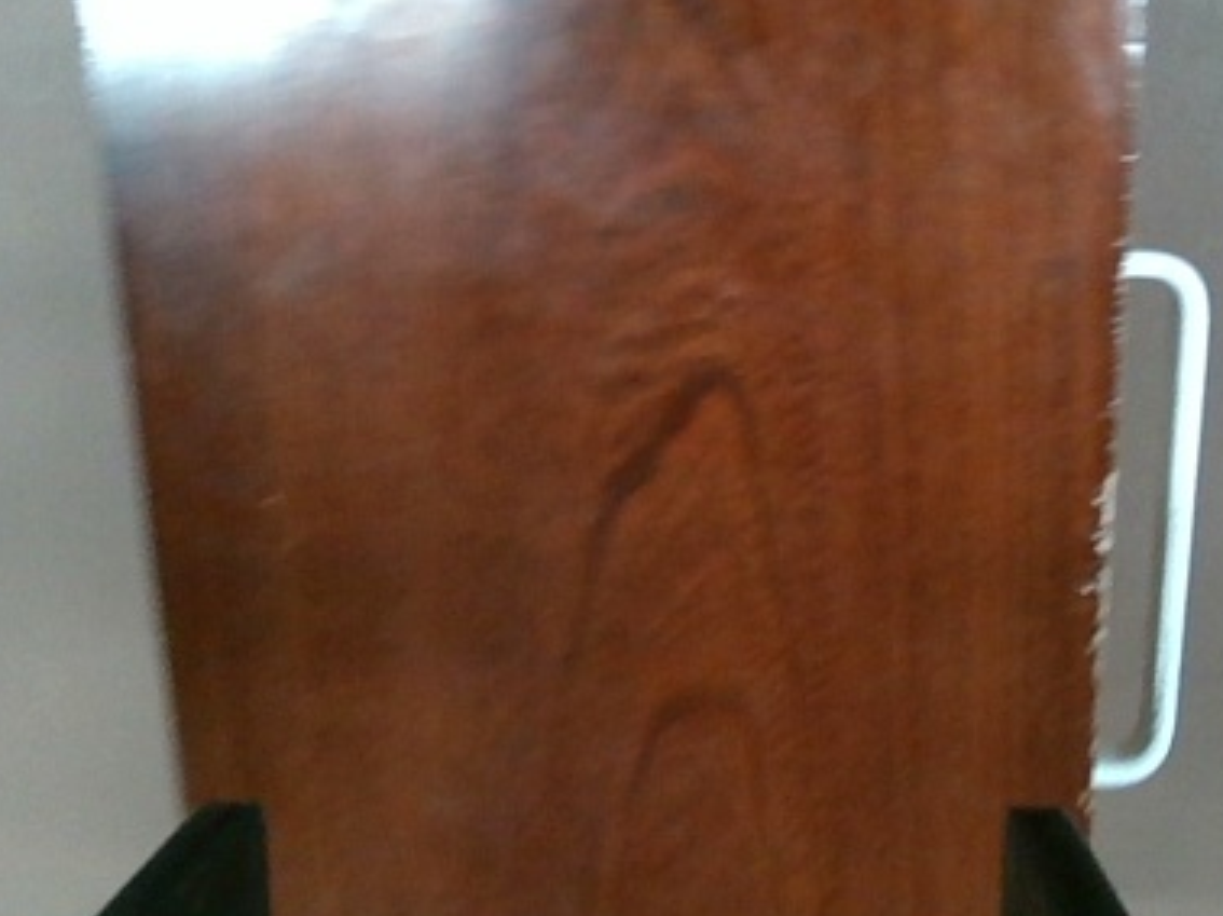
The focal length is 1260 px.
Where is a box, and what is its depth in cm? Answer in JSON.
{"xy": [639, 480], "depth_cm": 32.5}
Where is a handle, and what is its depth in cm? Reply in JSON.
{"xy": [1182, 516], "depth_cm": 52.8}
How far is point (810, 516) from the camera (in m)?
0.322
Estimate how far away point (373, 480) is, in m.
0.333
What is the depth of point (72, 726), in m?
0.608
